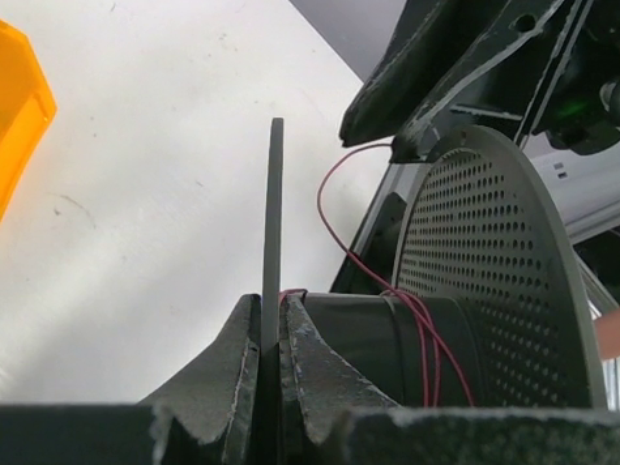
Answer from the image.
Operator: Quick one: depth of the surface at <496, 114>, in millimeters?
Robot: 267 mm
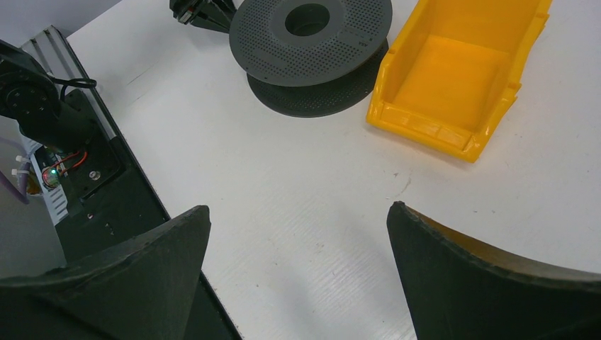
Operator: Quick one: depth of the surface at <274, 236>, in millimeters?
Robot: 339 mm
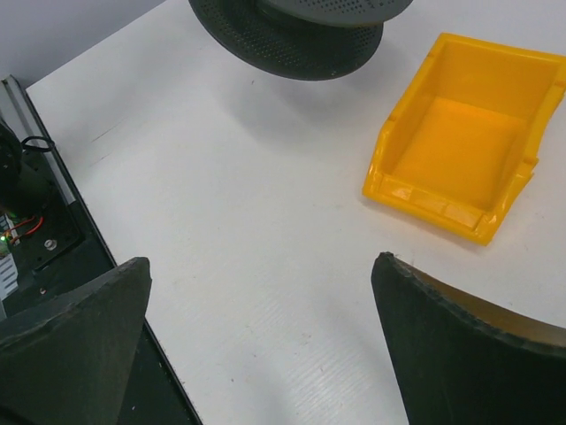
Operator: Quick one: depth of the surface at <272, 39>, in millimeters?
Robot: 339 mm
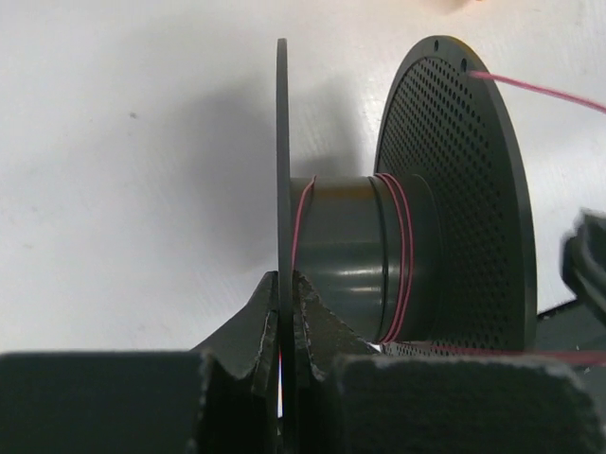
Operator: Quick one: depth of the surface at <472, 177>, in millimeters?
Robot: 139 mm
